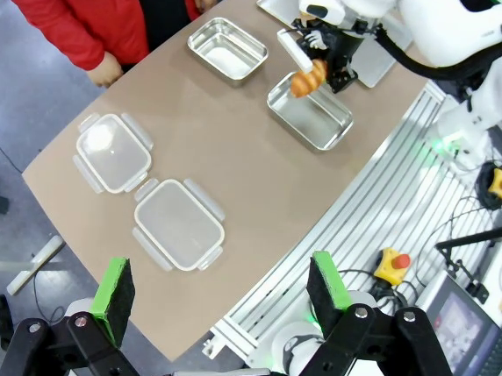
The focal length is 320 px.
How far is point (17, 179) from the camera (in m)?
1.658
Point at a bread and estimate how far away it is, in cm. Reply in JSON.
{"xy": [304, 82], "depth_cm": 55.2}
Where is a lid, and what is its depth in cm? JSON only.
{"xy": [173, 218], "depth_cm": 68.5}
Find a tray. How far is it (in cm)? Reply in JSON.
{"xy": [372, 62], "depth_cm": 77.5}
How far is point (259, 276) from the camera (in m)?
0.646
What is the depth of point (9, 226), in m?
1.590
